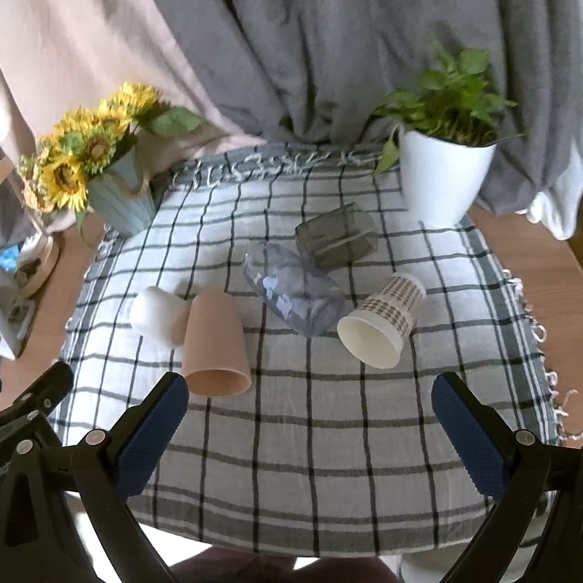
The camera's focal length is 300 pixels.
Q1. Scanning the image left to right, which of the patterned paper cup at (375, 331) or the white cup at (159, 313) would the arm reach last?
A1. the patterned paper cup

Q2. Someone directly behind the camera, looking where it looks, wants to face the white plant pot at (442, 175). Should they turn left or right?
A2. right

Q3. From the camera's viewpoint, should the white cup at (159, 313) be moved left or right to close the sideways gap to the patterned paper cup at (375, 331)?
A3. right

